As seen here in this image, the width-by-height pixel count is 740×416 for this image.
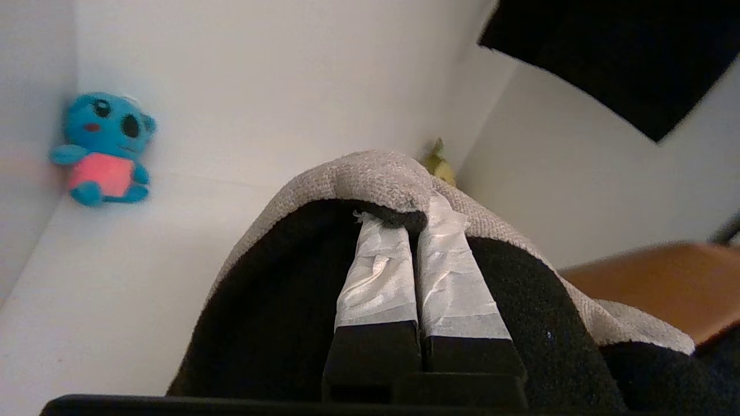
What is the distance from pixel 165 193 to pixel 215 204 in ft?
0.279

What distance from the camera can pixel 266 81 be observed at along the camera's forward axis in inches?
24.62

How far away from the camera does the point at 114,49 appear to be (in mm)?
543

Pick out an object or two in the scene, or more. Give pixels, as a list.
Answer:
- cushion (370, 173)
- green plush (437, 164)

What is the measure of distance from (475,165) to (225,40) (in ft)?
1.725

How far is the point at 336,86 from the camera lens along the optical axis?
2.151 ft

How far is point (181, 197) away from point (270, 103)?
9.06 inches

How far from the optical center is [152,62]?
1.856 feet

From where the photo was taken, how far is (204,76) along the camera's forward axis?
598mm

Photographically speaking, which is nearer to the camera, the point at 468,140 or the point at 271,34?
the point at 271,34

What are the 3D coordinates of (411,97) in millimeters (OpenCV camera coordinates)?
(76, -216, 705)

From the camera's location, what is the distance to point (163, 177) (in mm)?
670

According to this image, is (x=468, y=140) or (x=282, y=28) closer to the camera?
(x=282, y=28)

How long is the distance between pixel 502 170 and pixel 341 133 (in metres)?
0.323

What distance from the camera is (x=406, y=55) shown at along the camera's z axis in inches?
25.53

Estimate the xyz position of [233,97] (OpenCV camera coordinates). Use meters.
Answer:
(-0.232, -0.194, 0.629)

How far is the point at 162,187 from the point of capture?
657 mm
